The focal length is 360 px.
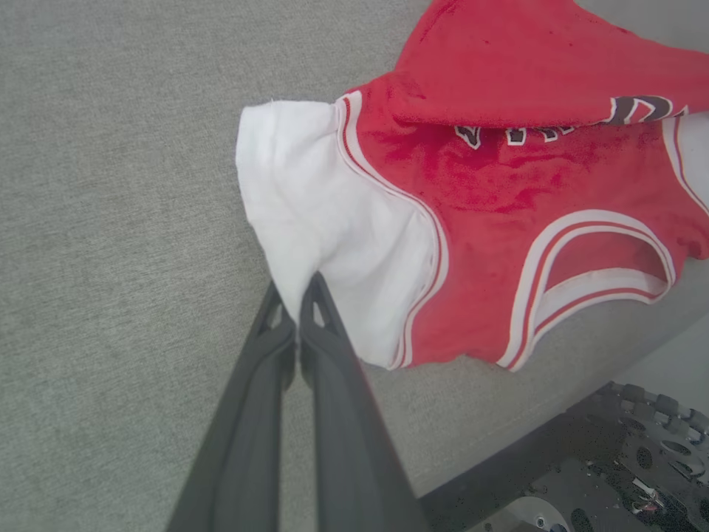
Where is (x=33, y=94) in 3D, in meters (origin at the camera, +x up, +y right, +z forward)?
(0.099, -0.184, 0.181)

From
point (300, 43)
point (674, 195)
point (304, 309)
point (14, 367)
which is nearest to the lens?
point (304, 309)

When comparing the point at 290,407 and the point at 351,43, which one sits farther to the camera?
the point at 351,43

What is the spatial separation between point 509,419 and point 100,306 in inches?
9.43

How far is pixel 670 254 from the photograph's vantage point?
0.273m

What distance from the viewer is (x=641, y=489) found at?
45.4 cm

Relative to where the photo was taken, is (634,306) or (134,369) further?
(634,306)

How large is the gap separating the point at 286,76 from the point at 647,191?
0.896 feet

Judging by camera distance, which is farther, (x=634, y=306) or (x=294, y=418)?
(x=634, y=306)

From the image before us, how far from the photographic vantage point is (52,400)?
149mm

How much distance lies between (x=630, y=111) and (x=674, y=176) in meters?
0.089

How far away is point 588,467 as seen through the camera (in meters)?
0.466

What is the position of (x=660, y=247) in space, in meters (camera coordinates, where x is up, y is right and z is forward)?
(0.013, 0.211, 0.268)

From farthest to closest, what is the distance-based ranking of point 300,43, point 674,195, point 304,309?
point 674,195, point 300,43, point 304,309

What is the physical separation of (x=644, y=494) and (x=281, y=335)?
577 mm

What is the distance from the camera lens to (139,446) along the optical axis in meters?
0.157

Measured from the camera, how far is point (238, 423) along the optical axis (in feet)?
0.195

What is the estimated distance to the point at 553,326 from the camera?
24.7 cm

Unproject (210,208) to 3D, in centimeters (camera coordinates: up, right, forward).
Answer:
(3.1, -7.8, 19.0)

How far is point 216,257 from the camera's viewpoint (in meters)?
0.184

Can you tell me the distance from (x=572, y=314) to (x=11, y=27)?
406 millimetres

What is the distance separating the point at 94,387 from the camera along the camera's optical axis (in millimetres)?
155

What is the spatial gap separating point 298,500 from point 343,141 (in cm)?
18.8
